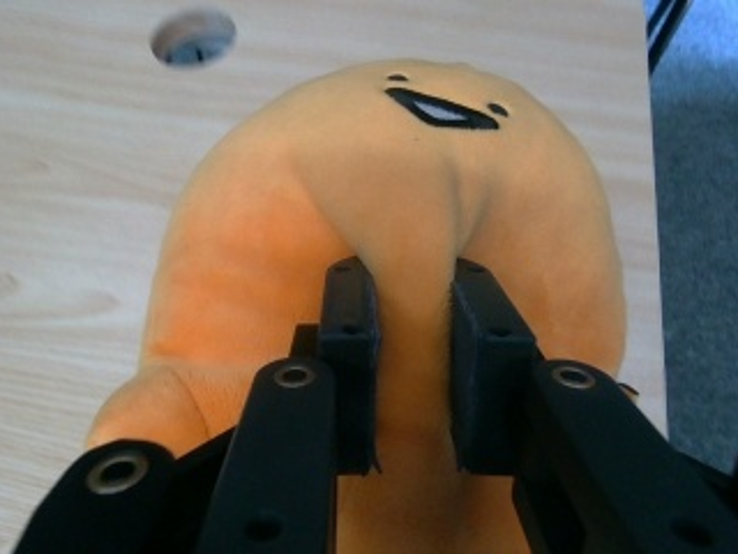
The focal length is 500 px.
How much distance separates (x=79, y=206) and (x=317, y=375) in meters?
0.21

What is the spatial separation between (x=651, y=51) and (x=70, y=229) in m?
0.86

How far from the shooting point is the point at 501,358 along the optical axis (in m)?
0.08

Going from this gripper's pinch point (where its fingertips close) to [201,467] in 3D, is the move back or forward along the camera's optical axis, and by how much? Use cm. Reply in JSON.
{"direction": "back", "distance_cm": 4.8}

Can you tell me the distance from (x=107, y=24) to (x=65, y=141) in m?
0.09

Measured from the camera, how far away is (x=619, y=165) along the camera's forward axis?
23.7 centimetres

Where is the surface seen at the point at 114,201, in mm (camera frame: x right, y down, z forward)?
(-122, -36, 236)

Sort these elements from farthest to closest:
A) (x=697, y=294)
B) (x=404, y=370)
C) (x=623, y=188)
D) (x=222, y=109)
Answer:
1. (x=697, y=294)
2. (x=222, y=109)
3. (x=623, y=188)
4. (x=404, y=370)

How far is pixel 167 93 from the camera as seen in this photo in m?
0.27

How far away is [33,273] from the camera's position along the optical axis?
0.22 m

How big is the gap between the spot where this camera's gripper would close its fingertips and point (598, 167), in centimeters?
17.1

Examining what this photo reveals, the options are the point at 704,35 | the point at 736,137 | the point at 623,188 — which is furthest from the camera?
the point at 704,35

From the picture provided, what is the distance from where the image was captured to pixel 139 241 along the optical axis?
22.6cm

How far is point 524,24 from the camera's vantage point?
0.28 metres

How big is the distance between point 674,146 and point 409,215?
109.9cm

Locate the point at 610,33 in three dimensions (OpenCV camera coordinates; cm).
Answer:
(13.1, -13.3, 27.5)

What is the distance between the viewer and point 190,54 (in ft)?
0.92

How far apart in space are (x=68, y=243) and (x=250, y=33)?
0.15 meters

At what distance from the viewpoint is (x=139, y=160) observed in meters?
0.25

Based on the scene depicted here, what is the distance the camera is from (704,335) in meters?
0.83

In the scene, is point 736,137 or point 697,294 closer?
point 697,294

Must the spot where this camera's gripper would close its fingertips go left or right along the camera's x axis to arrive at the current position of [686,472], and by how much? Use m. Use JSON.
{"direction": "right", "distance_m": 0.028}

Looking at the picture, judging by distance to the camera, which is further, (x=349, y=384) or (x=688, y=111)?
(x=688, y=111)

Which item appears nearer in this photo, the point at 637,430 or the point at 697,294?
the point at 637,430

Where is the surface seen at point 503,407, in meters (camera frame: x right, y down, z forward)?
(0.021, 0.020, 0.079)

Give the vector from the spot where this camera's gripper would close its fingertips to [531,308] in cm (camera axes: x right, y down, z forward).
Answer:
(3.1, 0.1, 0.1)

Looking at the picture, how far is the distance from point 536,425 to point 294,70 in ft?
0.82
